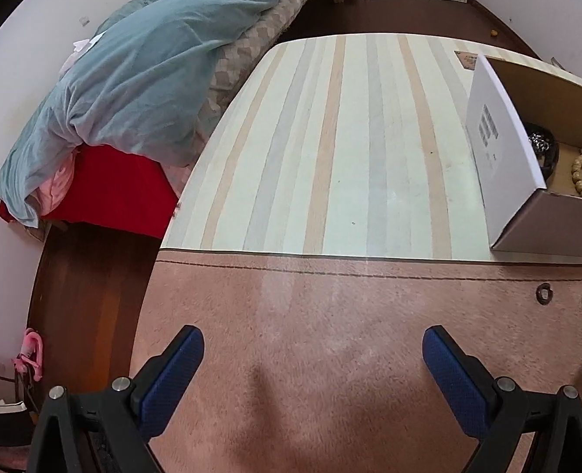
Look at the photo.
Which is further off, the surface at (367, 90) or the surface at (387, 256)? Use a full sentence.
Between the surface at (367, 90) and the surface at (387, 256), the more distant from the lens is the surface at (367, 90).
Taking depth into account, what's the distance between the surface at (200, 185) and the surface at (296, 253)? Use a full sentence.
The segment joining the surface at (200, 185) and the surface at (296, 253) has a length of 11.9cm.
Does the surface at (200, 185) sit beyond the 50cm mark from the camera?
no
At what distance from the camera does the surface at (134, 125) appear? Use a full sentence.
The surface at (134, 125) has a depth from the camera of 25.6cm.
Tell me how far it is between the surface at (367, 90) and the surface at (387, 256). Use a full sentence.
The distance from the surface at (367, 90) to the surface at (387, 256) is 17.2cm.
